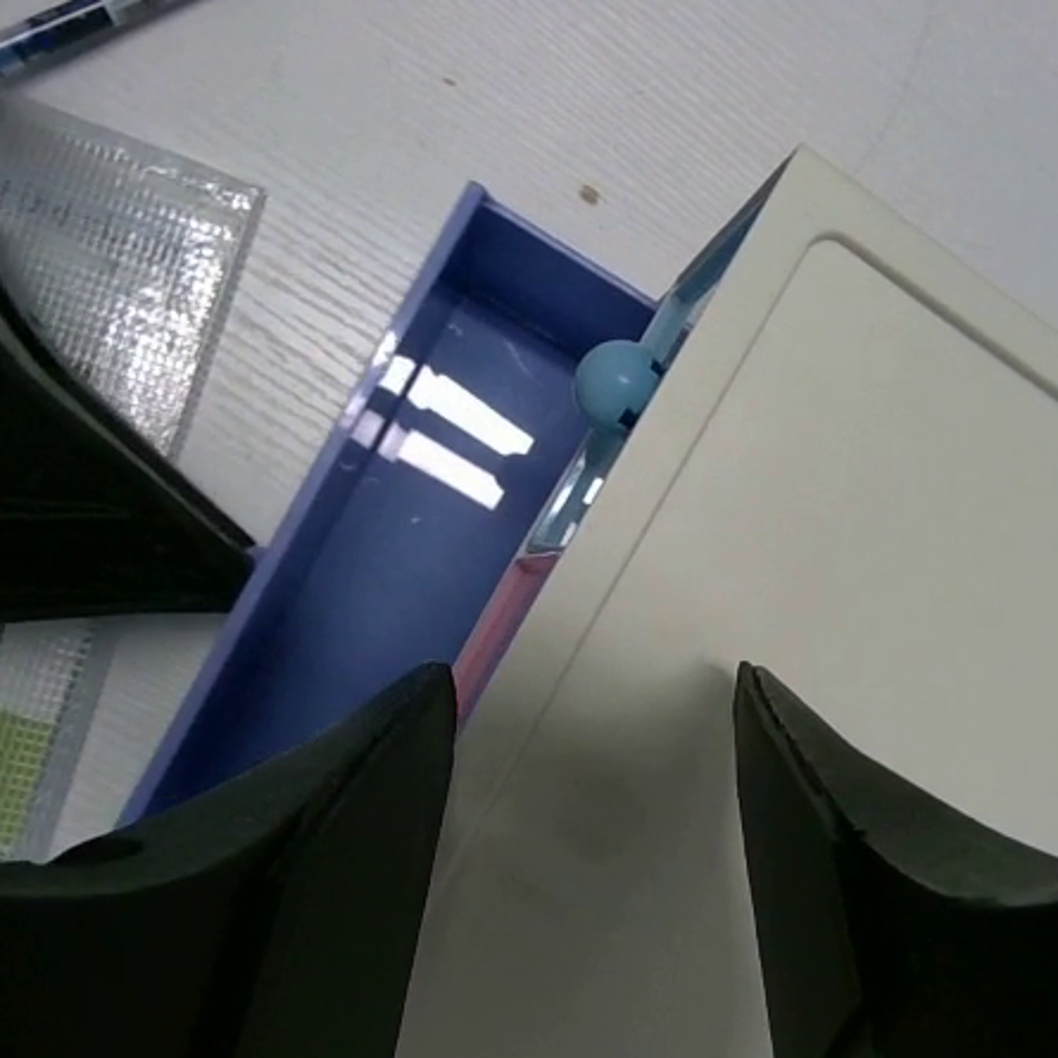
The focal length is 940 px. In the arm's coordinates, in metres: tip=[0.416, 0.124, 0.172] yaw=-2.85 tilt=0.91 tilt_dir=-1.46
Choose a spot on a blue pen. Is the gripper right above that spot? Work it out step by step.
Blue pen: at (32, 41)
Going straight down, the gripper lands at: (593, 688)
Offset right in the image: about -0.137 m
Offset up in the image: about 0.169 m
Image right, in the arm's axes = (cos(yaw), sin(yaw)) = (cos(-2.85), sin(-2.85)) = (-0.958, -0.287)
Image up, in the arm's axes = (-sin(yaw), cos(yaw)) = (0.287, -0.958)
Move = offset right * image right + offset up * image up = -0.137 * (-0.958, -0.287) + 0.169 * (0.287, -0.958) = (0.180, -0.123) m
Goal = tip + move = (0.416, 0.124) + (0.180, -0.123) = (0.596, 0.001) m
Distance to move = sqrt(0.180^2 + (-0.123)^2) = 0.218 m
Lined up (within 0.02 m)? 0.218 >= 0.02, so no
